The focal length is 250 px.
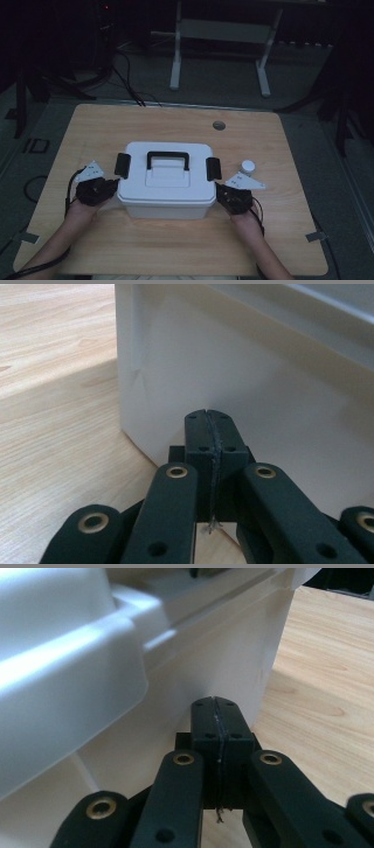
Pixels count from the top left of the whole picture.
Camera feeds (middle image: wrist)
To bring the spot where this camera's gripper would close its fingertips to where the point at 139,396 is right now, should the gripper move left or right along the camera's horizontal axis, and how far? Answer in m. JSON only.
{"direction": "left", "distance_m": 0.037}

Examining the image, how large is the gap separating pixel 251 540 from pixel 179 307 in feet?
0.271

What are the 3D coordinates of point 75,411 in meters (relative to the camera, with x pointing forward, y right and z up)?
(0.189, -0.084, 0.009)

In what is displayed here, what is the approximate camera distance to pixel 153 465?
6.67 inches

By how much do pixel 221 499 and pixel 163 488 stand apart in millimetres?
25

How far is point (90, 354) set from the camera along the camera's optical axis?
0.793 feet

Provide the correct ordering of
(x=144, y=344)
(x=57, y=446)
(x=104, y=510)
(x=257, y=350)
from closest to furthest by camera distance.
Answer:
(x=104, y=510) < (x=257, y=350) < (x=144, y=344) < (x=57, y=446)

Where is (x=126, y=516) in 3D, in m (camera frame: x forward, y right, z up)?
(0.065, -0.016, -0.024)

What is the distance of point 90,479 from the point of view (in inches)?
6.07

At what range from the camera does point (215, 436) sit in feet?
0.286

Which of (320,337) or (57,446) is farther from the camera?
(57,446)

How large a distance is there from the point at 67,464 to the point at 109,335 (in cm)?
16.5

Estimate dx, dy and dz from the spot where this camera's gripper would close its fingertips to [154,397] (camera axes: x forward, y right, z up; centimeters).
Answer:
(2.7, -2.5, 2.2)

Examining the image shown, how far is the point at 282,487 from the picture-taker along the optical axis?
6.7cm

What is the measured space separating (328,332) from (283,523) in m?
0.048

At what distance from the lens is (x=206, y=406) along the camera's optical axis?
0.356 ft

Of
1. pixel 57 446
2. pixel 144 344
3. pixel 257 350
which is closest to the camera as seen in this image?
pixel 257 350

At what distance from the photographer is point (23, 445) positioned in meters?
0.161

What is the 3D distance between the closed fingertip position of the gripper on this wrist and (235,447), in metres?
0.034

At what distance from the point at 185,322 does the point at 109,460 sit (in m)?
0.107

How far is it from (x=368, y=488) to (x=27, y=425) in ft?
0.627

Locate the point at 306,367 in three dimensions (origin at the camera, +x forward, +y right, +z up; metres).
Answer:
(0.073, 0.034, 0.016)

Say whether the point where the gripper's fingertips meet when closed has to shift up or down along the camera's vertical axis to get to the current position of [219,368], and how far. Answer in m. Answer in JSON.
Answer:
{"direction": "up", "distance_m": 0.028}

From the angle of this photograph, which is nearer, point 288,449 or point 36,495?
point 288,449

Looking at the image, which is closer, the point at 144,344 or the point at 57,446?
the point at 144,344

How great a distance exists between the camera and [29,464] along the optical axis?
0.503 feet

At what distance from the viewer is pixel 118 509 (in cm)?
14.4
